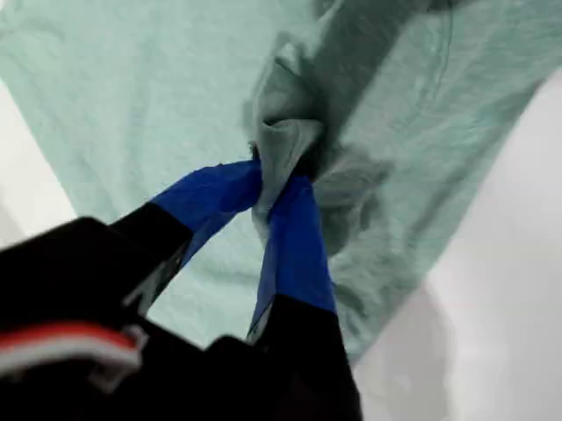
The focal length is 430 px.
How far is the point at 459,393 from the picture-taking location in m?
0.267

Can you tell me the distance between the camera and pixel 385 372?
0.281 m

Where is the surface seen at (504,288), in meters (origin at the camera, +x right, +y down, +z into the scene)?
(0.120, 0.042, 0.231)

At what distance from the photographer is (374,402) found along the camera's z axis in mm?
294

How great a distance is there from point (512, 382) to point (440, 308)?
0.200 ft

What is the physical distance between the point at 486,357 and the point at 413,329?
0.043 meters

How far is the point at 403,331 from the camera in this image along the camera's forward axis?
0.263 metres

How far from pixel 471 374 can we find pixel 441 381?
0.019 m

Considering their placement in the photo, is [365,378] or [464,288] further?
[365,378]

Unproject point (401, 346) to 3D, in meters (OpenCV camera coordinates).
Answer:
(0.076, 0.084, 0.268)

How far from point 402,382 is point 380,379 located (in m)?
0.014

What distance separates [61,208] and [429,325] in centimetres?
28.6

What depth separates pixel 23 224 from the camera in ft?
1.222

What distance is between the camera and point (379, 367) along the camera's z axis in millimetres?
281

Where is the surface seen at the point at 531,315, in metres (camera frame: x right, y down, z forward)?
(0.135, 0.056, 0.232)

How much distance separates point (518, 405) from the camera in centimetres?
25.5

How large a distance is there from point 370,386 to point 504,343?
0.297ft

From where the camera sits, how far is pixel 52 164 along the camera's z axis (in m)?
0.332

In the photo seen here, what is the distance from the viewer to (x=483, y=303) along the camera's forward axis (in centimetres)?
23.8
